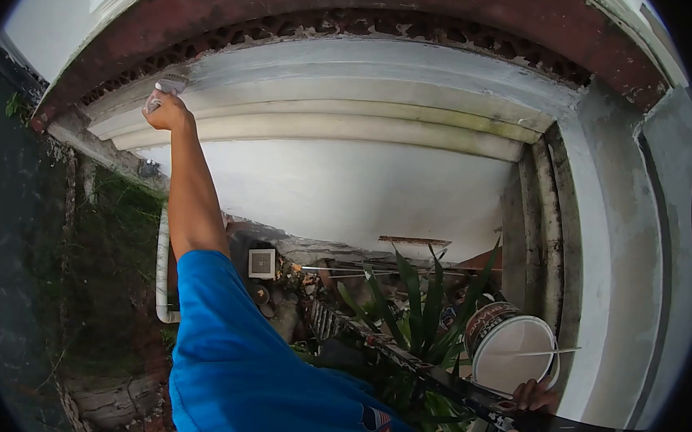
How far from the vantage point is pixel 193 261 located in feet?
0.83

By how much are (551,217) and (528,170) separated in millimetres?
205

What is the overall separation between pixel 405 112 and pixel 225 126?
1.778 ft

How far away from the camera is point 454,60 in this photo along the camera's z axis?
38.8cm

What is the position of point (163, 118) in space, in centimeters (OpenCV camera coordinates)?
(-32.4, -17.5, 32.7)

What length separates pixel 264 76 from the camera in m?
0.46

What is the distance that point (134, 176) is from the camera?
0.94 m

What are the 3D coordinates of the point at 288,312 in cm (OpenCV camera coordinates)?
(-68.4, 115.6, 275.1)

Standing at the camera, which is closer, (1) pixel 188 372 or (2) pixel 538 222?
(1) pixel 188 372

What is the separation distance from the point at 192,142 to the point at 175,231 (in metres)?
0.16

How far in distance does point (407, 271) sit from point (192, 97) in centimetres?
75.9

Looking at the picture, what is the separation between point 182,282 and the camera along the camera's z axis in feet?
0.77

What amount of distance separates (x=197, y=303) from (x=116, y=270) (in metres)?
1.37

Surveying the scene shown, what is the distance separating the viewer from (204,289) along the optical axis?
0.22 metres

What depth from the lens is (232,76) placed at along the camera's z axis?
465 millimetres

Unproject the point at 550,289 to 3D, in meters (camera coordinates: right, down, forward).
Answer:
(0.455, 0.162, 0.388)

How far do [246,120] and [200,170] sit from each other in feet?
1.26

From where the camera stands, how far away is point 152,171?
38.83 inches

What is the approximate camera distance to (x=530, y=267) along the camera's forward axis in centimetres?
52.0

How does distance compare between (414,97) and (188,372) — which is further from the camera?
(414,97)
